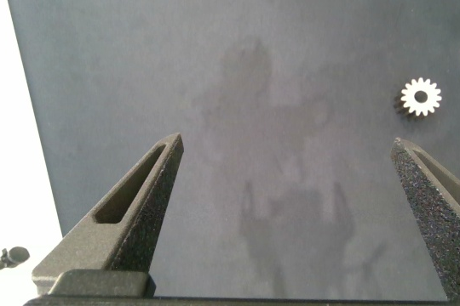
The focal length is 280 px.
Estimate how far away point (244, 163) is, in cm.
34.2
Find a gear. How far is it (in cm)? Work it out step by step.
Location: (422, 87)
Endpoints: (400, 96), (440, 96)
Apparent size = 440 - 400 = 40 px
Physical size: about 4.2 cm
Depth = focal length * physical size / apparent size = 280 * 4.2 / 40 = 29.4 cm
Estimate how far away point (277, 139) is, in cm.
34.1
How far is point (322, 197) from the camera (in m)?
0.329
